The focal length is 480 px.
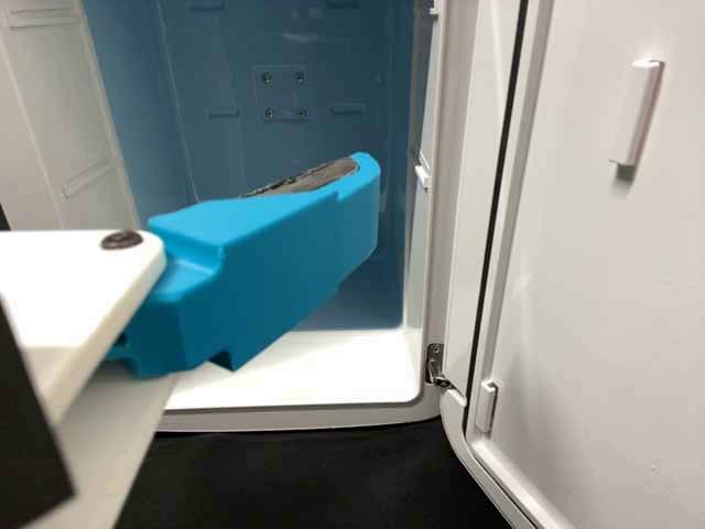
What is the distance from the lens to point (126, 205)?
342 millimetres

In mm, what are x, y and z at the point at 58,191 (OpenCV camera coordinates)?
(-159, -41, 266)

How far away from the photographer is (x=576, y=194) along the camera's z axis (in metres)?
0.20

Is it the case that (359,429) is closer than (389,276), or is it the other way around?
(359,429)

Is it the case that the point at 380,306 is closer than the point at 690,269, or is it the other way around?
the point at 690,269

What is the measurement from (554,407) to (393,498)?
0.418 ft

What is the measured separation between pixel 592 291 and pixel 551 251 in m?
0.03

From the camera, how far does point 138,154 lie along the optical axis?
36.2 centimetres

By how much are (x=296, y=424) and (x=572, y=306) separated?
0.716ft

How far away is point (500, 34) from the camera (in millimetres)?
210

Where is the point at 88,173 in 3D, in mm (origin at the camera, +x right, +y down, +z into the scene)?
(-159, -56, 296)

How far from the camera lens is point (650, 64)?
0.517ft

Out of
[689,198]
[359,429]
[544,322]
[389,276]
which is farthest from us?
[389,276]

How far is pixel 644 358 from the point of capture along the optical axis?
7.35 inches

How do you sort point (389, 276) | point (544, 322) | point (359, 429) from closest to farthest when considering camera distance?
point (544, 322), point (359, 429), point (389, 276)

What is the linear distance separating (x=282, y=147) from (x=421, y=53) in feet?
0.68

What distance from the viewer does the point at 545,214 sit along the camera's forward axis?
21.4cm

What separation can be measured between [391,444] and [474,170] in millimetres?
203

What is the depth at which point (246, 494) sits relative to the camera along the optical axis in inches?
12.44

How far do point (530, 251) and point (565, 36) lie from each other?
91 mm

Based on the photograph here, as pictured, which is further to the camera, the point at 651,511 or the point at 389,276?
the point at 389,276

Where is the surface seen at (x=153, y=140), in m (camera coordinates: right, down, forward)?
(-0.158, -0.102, 0.393)

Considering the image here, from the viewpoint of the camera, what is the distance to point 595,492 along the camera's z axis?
22.6 centimetres
